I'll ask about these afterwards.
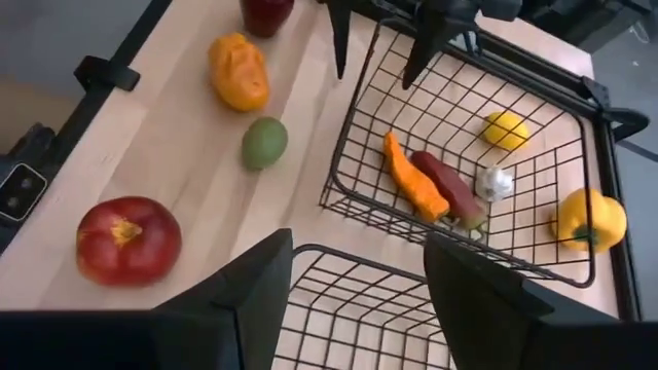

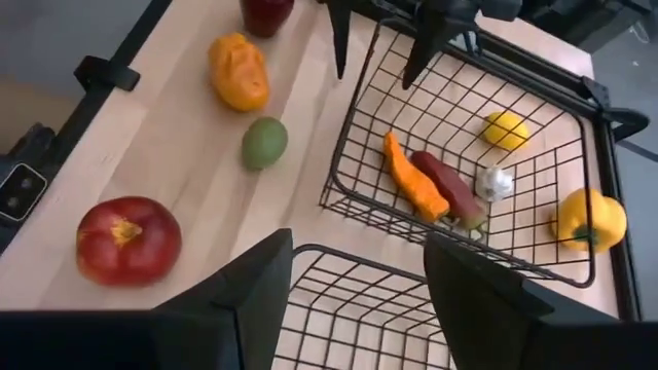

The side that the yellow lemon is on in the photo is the right.
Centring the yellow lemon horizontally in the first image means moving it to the left.
